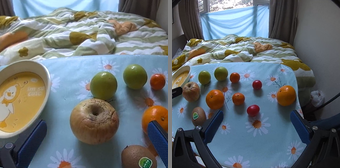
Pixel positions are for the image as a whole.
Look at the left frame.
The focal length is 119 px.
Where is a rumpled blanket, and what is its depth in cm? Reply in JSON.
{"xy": [69, 34], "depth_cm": 65.1}
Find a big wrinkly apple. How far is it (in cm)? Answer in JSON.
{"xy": [94, 121], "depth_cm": 14.7}
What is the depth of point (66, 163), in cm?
16.1
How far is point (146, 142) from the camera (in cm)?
18.4
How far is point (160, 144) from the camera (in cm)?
8.0
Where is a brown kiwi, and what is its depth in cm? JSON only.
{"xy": [139, 161], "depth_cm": 13.4}
